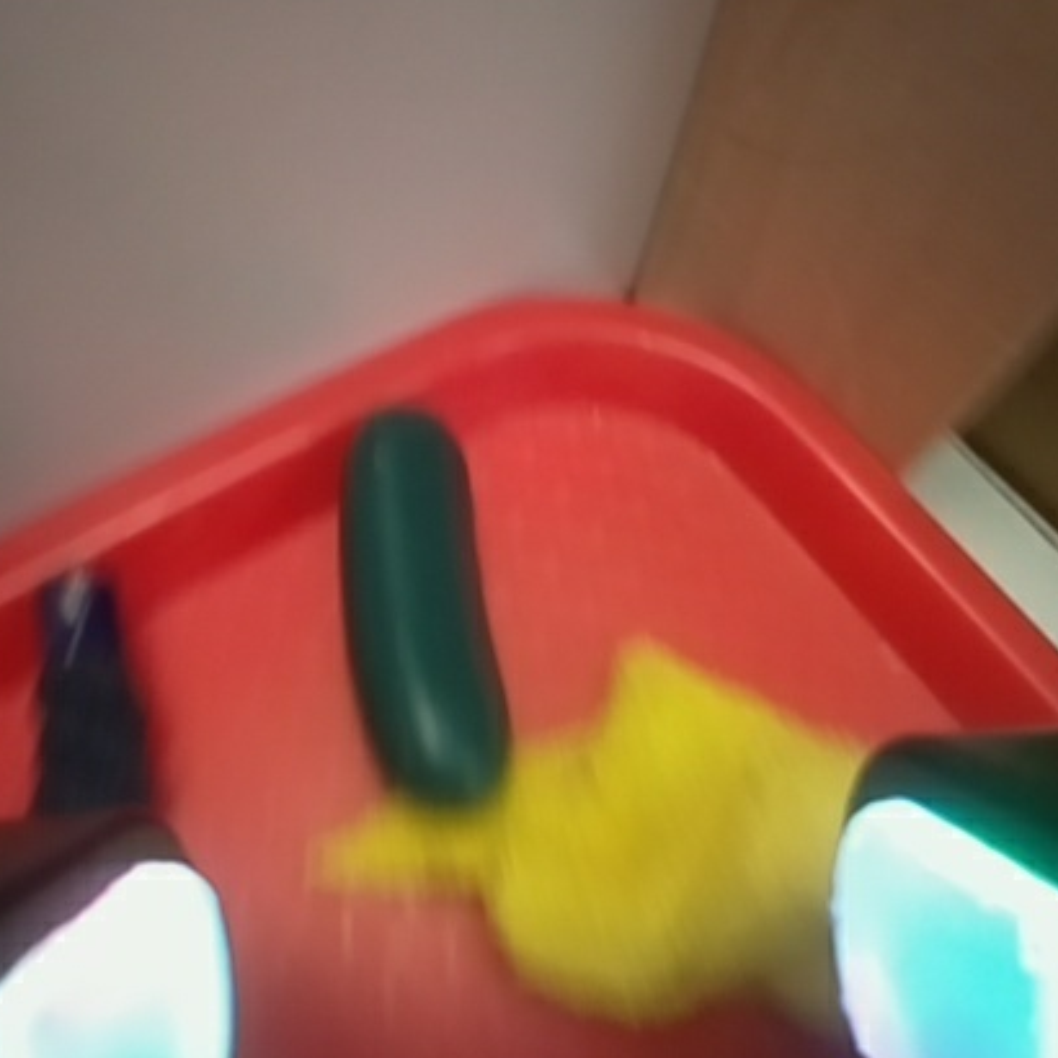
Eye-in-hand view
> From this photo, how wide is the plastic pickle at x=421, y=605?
2.3 cm
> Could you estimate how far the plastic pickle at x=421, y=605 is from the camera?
13.6 cm
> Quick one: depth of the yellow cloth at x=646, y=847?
11.6 cm
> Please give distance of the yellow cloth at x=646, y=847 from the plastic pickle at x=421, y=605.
5.1 cm
